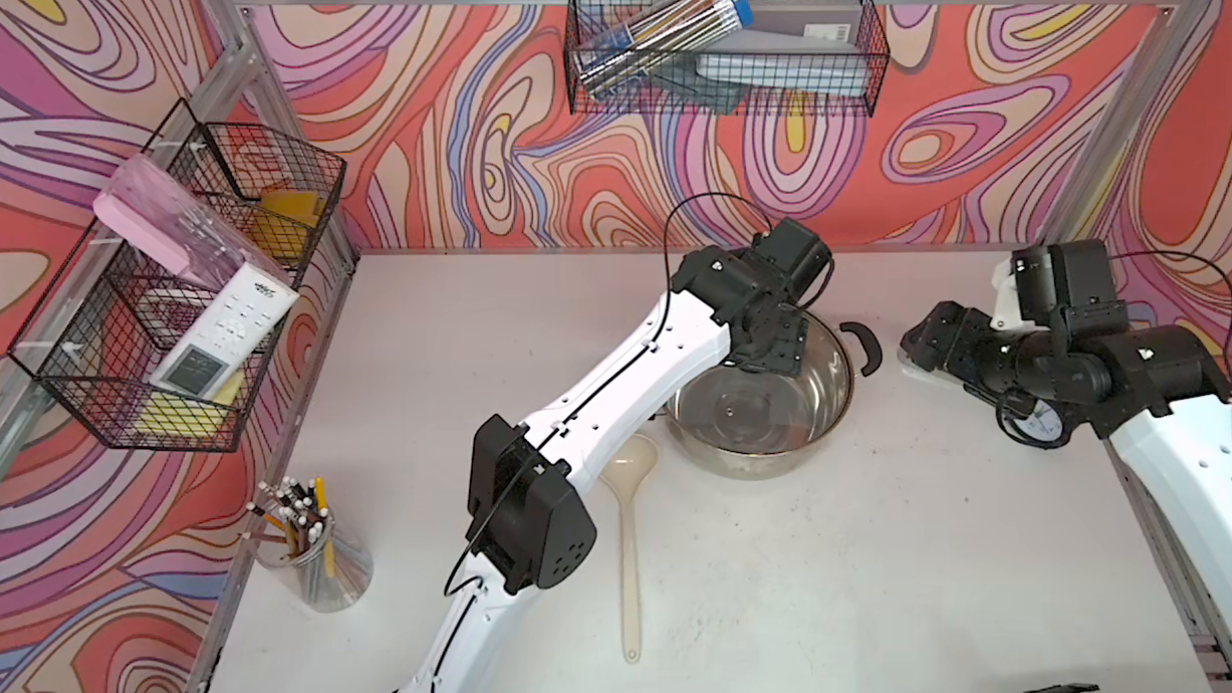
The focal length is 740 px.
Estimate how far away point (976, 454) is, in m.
0.975
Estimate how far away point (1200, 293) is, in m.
0.916
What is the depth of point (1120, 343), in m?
0.505
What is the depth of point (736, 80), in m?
0.822
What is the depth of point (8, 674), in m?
0.623
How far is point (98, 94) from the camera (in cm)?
72.5
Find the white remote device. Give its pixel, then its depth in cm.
(248, 308), 69.5 cm
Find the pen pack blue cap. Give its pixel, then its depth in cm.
(717, 5), 79.2 cm
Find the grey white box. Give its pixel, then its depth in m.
(791, 47), 0.896 m
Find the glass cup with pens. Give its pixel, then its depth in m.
(296, 514), 0.751 m
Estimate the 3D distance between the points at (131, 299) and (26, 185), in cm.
12.7
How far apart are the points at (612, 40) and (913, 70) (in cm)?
45.7
